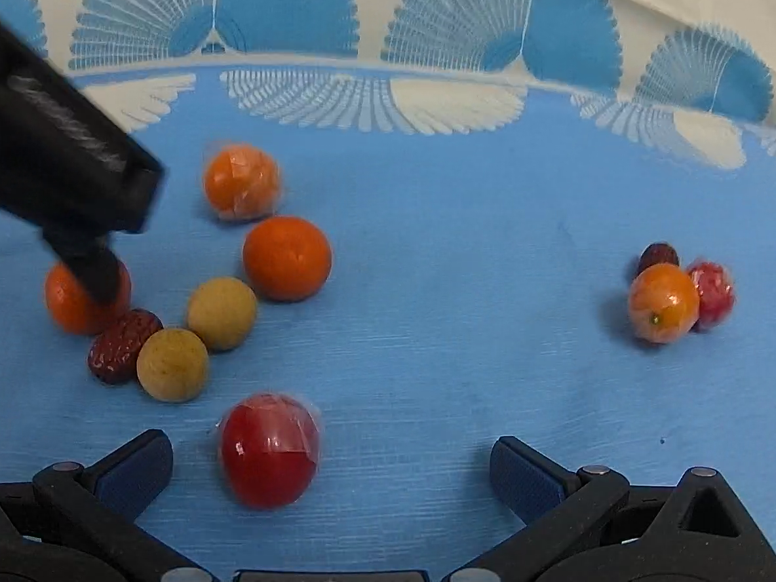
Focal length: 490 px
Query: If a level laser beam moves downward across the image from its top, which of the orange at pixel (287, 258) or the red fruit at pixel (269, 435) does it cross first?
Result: The orange
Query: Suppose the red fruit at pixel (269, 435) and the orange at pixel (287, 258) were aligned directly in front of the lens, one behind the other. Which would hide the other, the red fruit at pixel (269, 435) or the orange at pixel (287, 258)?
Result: The red fruit
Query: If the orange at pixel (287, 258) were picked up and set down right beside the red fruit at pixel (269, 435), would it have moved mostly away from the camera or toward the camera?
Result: Toward the camera
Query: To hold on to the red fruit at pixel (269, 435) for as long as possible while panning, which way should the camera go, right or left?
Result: Left
